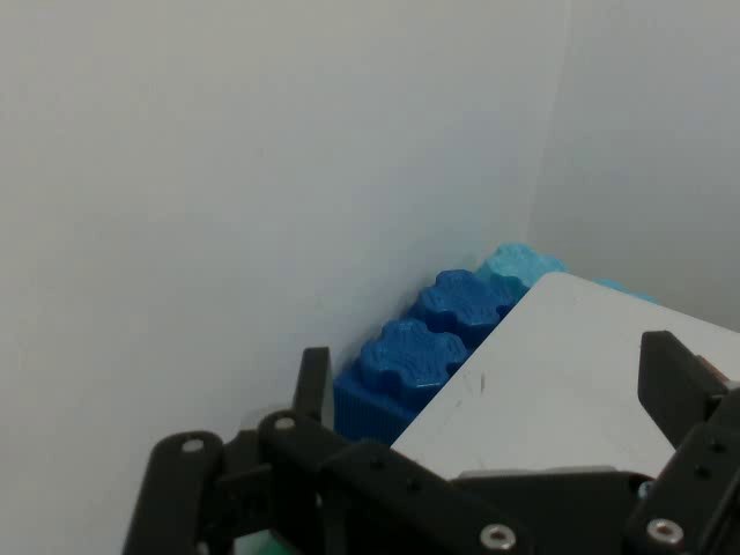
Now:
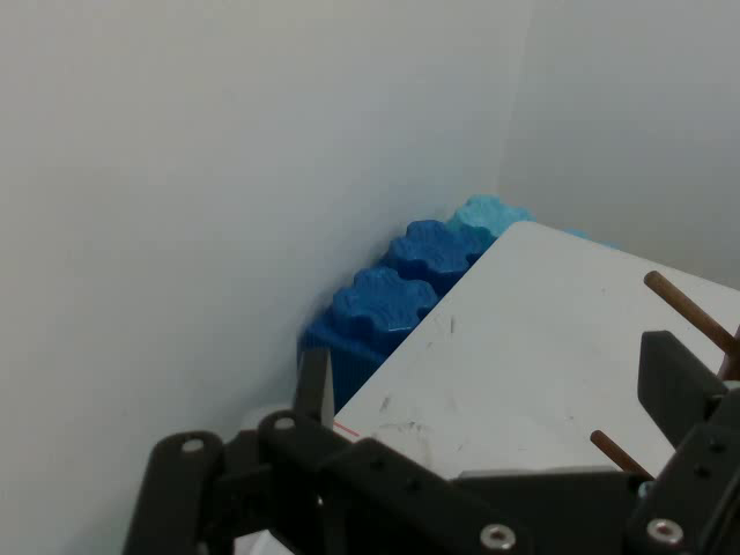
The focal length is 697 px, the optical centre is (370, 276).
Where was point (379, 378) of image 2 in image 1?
[408, 439]
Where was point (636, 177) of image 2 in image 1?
[671, 224]
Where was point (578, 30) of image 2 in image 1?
[609, 78]
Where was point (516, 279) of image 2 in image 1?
[548, 333]
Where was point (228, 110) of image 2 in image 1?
[256, 169]
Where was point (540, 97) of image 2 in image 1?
[571, 144]
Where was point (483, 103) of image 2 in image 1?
[513, 151]
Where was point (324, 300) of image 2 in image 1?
[351, 352]
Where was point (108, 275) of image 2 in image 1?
[133, 337]
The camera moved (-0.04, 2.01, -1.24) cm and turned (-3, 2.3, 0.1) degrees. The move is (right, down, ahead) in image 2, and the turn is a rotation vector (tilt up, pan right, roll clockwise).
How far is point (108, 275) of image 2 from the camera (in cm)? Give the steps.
Match in image 1: (133, 337)
Lens distortion: small
With the camera's turn undone = (133, 337) rotated by (3, -2.3, -0.1) degrees = (102, 301)
Shift in y = 301 - 275 = 26 px
Pixels from centre = 301 - 276 = 25 px
Depth = (focal length · move down - pixels from centre · move ahead) / shift = (697 · 2.01 - 25 · (-1.24)) / 26 = (1400.97 - (-31)) / 26 = 1431.97 / 26 = 55.1 cm
